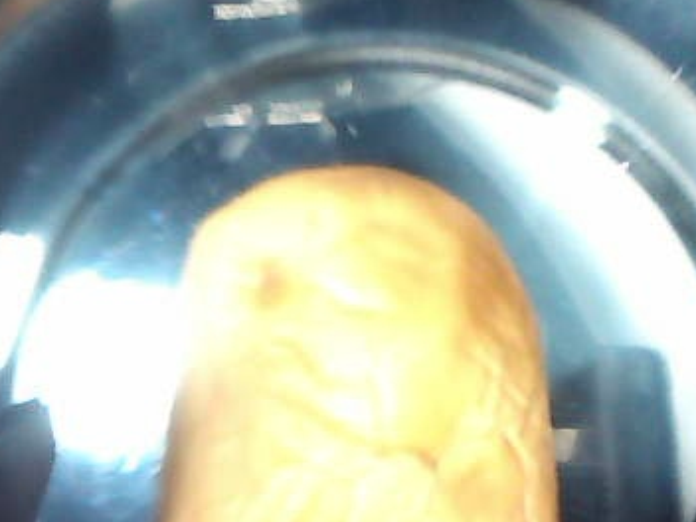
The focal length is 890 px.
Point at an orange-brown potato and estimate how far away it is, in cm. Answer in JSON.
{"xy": [358, 521], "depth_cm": 9.5}
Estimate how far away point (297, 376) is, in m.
0.099
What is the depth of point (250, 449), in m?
0.098
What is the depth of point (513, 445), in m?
0.100
